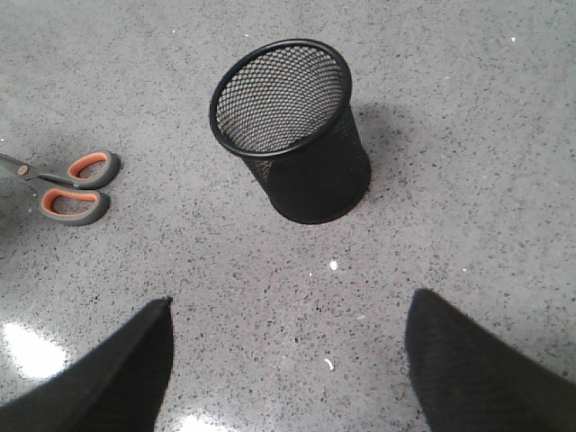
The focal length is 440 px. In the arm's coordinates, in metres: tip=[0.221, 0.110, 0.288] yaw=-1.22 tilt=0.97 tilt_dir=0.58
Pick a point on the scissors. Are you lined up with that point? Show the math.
Scissors: at (49, 182)
Spot straight below the gripper: (389, 413)
Error right in the image ≈ -0.286 m
Error up in the image ≈ 0.216 m
Image right, in the arm's axes = (cos(yaw), sin(yaw)) = (cos(-1.22), sin(-1.22)) = (0.344, -0.939)
Image up, in the arm's axes = (-sin(yaw), cos(yaw)) = (0.939, 0.344)
Move = error right × image right + error up × image up = -0.286 × (0.344, -0.939) + 0.216 × (0.939, 0.344) = (0.104, 0.343) m
Target = tip + move = (0.221, 0.110) + (0.104, 0.343) = (0.325, 0.453) m
Length of the move = √(0.104² + 0.343²) = 0.358 m
Lined up (within 0.02 m)? 0.358 ≥ 0.02, so no
